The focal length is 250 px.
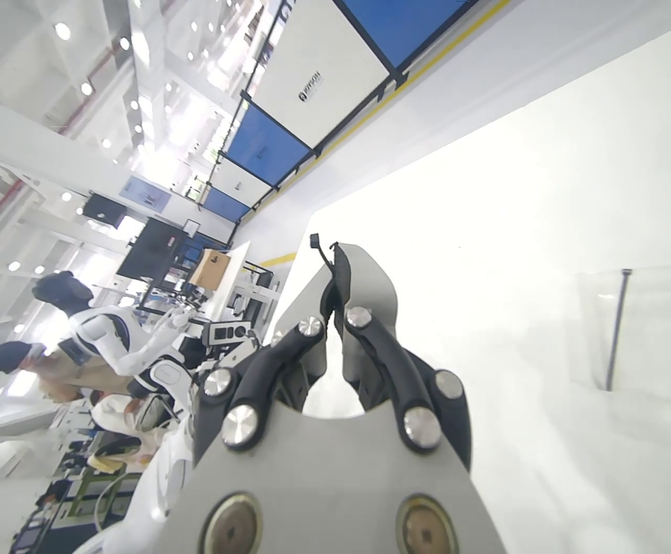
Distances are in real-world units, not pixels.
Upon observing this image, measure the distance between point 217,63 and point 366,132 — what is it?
399.4cm

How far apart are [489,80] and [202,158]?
5112mm

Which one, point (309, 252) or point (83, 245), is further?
point (83, 245)

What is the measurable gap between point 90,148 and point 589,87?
6685mm

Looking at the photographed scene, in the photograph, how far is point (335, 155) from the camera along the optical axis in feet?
8.501

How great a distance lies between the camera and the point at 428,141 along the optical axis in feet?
5.008

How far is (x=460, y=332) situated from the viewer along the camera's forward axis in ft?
0.968

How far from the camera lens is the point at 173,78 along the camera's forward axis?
4244mm

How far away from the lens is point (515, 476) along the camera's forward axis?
0.680ft

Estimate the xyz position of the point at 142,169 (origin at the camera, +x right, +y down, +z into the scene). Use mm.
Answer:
(-3961, -1899, 4665)

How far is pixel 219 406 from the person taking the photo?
2.50 inches

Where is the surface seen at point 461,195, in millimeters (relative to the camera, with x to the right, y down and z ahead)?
(190, -108, 374)

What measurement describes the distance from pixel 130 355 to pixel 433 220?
5.337 feet

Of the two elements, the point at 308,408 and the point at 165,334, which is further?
the point at 165,334

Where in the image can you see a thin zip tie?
[314, 239]

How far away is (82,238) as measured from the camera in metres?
4.326

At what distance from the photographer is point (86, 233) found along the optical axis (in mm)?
4360
